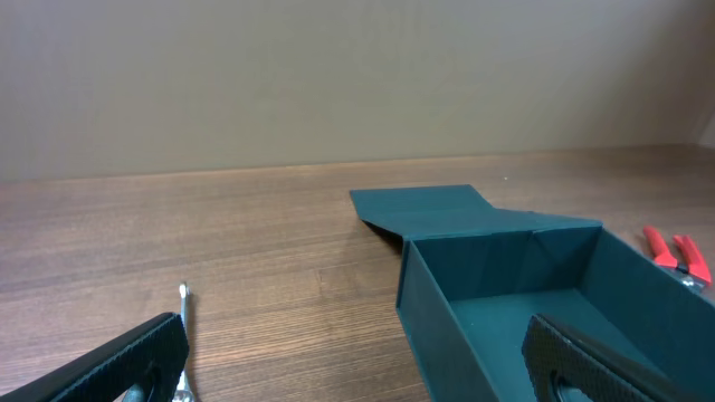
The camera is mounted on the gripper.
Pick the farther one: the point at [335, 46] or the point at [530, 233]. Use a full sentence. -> Of the point at [335, 46] and the point at [530, 233], the one farther from the camera is the point at [335, 46].
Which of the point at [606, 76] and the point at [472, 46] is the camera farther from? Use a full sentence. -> Between the point at [606, 76] and the point at [472, 46], the one lying at greater depth is the point at [606, 76].
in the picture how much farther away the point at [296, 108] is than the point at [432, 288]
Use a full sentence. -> With the point at [432, 288] set to zero depth, the point at [296, 108] sits at 31.4 centimeters.
